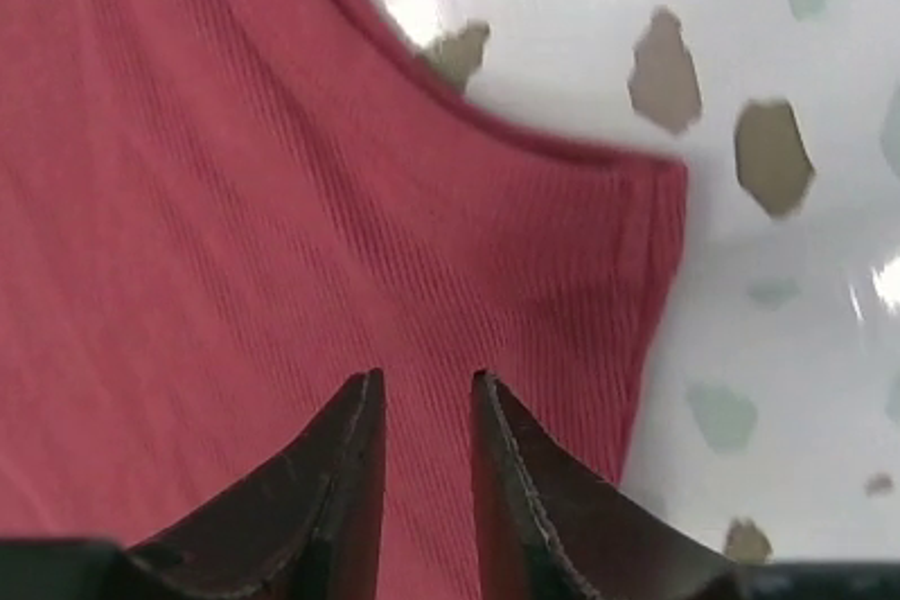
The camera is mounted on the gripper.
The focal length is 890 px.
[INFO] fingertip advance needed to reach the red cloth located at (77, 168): 67mm
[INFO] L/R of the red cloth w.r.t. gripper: left
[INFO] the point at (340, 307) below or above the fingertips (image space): above
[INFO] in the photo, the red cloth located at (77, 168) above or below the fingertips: above
